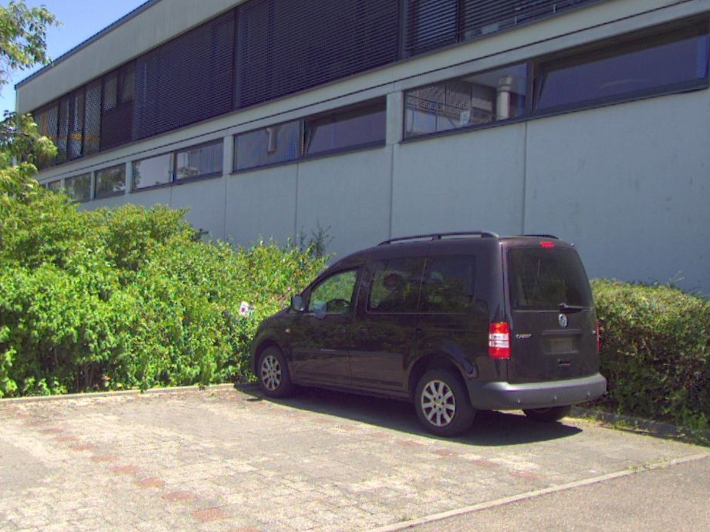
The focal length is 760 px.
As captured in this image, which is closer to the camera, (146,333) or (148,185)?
(146,333)

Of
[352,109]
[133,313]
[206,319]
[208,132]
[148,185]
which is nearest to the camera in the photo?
[133,313]

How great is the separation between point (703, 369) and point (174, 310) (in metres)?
6.02

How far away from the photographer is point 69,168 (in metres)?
26.4

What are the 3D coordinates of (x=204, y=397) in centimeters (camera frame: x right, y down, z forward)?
(-176, 148, 871)

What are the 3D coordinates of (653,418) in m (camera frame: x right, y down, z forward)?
(2.87, 1.45, 8.06)

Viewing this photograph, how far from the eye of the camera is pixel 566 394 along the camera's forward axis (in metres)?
7.57

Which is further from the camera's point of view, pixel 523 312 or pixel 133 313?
pixel 133 313

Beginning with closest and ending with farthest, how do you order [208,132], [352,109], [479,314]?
[479,314]
[352,109]
[208,132]

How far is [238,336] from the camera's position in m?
10.3

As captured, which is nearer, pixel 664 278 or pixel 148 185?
pixel 664 278

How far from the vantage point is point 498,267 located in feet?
23.6

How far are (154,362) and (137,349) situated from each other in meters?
0.35

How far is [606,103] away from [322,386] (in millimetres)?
5703

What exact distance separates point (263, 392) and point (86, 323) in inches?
89.7

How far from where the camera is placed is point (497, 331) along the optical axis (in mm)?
7072

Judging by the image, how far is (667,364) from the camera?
27.1 feet

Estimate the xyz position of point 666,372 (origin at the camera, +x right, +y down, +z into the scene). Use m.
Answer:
(3.05, 1.02, 8.22)

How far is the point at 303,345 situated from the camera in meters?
8.75

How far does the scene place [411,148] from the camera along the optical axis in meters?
14.2

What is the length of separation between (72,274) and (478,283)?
15.9 ft

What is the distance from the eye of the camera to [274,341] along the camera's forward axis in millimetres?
9356

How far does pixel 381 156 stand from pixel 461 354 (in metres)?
8.15
